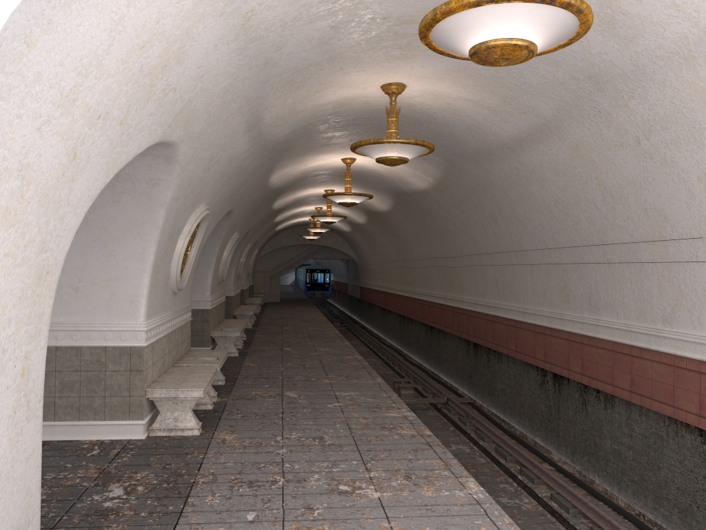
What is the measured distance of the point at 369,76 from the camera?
6853 mm

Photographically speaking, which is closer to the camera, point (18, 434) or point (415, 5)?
point (18, 434)

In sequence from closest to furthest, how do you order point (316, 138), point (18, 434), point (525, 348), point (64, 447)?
point (18, 434)
point (64, 447)
point (316, 138)
point (525, 348)

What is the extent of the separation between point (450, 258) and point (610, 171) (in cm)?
791

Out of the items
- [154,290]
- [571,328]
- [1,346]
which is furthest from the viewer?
[571,328]

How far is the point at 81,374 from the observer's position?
6.38 metres

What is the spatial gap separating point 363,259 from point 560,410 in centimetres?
2034

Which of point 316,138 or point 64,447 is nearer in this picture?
point 64,447

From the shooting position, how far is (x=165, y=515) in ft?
14.6

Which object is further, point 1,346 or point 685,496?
point 685,496

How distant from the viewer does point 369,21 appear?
17.1ft

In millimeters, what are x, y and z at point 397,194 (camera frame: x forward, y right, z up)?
(14676, 1067, 1696)

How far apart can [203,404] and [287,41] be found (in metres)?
4.78

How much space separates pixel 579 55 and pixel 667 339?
322 cm

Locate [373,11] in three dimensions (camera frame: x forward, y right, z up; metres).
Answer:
(5.02, 0.17, 2.08)

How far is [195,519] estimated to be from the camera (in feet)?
14.4

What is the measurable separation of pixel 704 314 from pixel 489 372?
22.2ft

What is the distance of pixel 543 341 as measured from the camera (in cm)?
972

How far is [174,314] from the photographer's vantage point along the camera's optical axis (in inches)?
320

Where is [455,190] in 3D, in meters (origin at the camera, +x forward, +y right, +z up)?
(11.40, 1.91, 1.38)

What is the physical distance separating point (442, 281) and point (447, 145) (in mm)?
6671

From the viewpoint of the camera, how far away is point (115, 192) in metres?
5.96

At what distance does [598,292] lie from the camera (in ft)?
26.3
